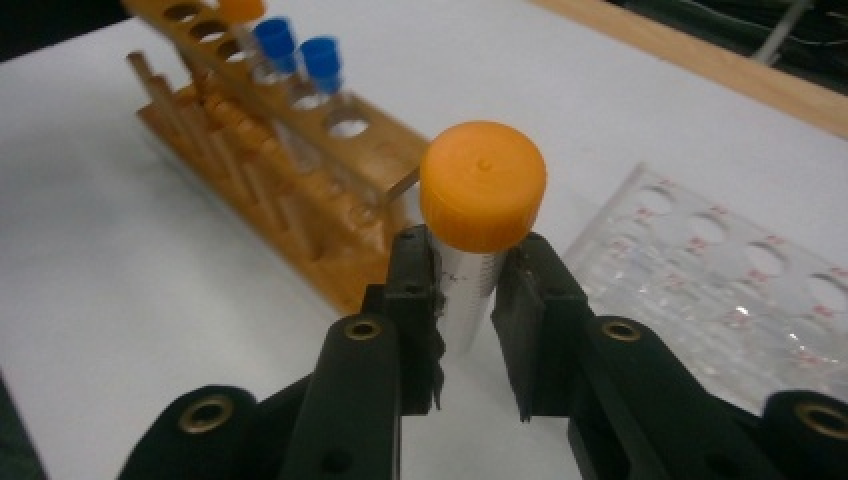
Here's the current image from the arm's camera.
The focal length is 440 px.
The span of the orange cap @ (485, 175) from edge to edge is 19 mm.
The camera's distance to the orange cap @ (485, 175) comes out to 68 mm.
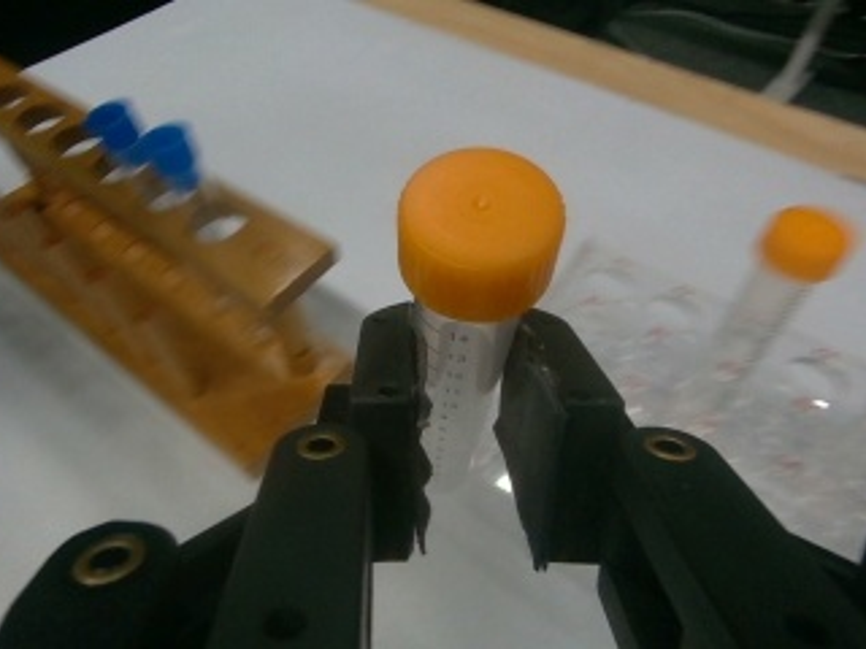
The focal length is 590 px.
The camera's distance to the orange cap @ (480, 201) comes out to 69 mm.
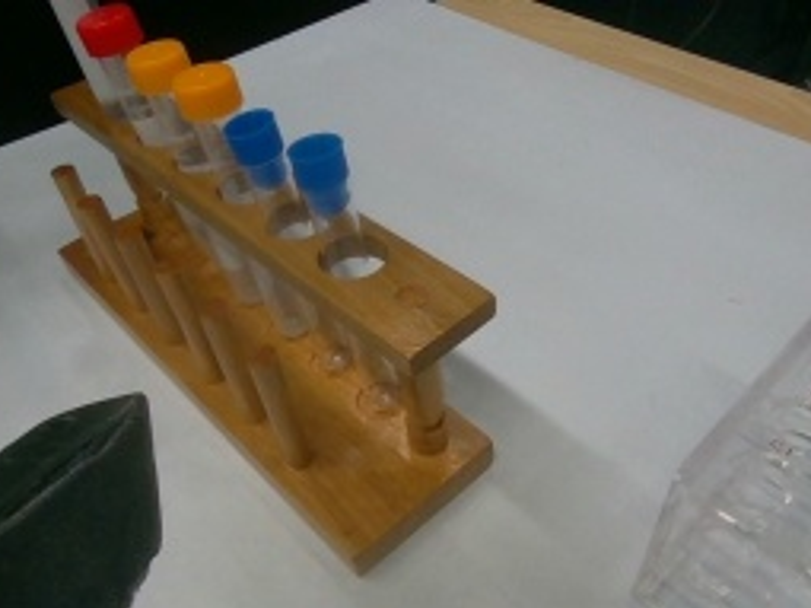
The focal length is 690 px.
The camera's distance to the wooden rack @ (351, 434) comes out to 261 mm.
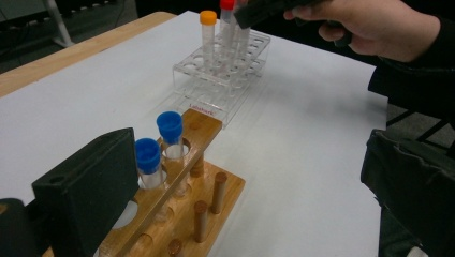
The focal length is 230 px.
The camera's distance to the blue cap @ (170, 118) comes out to 153 mm.
